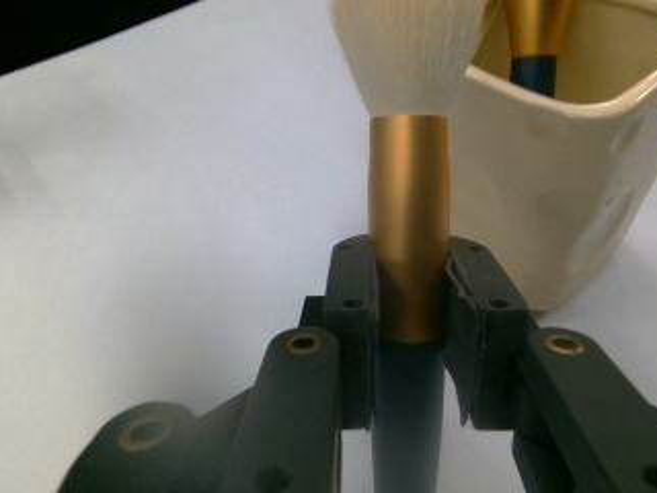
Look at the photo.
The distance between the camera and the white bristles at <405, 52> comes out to 2.9 inches.
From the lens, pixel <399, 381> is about 3.3 inches away.
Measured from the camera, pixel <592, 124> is 4.4 inches away.
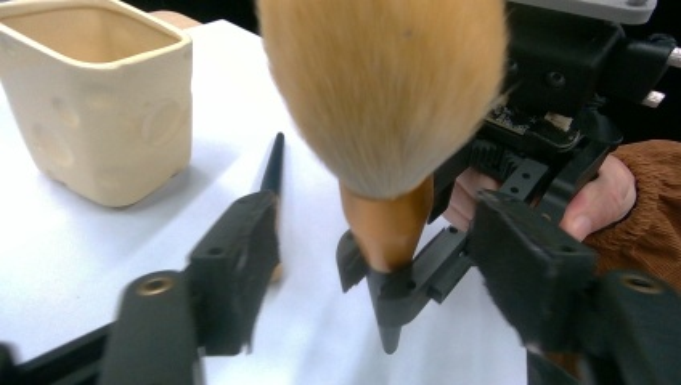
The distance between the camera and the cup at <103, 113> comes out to 7.4 inches.
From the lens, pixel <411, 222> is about 3.4 inches away.
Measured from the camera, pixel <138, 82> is 7.6 inches away.
